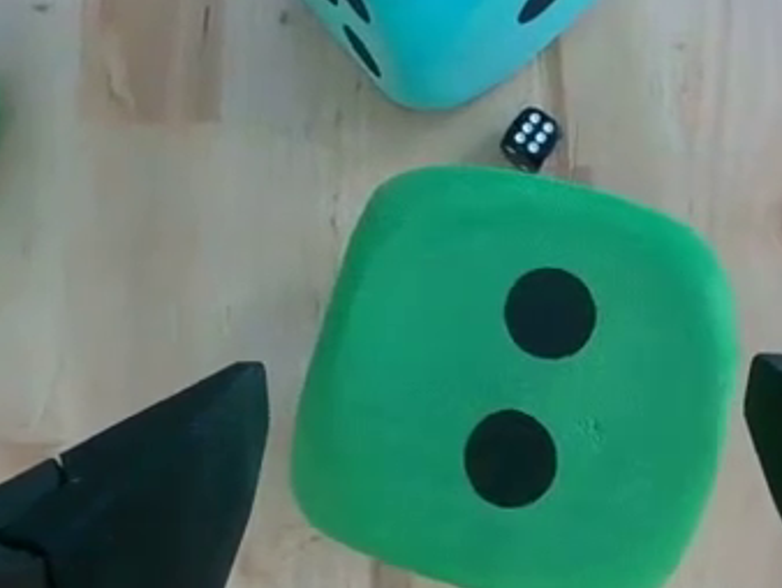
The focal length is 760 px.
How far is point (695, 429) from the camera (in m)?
0.136
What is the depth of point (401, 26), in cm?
16.5
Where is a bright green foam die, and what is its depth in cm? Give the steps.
Position in the image: (521, 380)
Edges: (462, 584), (584, 188)
Apparent size = sqrt((584 - 462)^2 + (584 - 188)^2) = 414 px
Physical size: about 7.6 cm
Distance from the camera = focal length * physical size / apparent size = 760 * 7.6 / 414 = 14.0 cm
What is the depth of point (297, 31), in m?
0.229
